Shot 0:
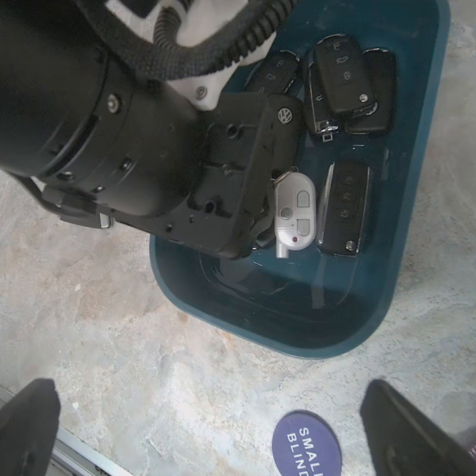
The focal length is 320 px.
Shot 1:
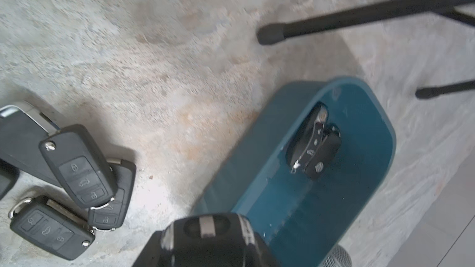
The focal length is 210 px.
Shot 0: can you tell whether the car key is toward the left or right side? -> Right
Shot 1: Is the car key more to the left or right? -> Left
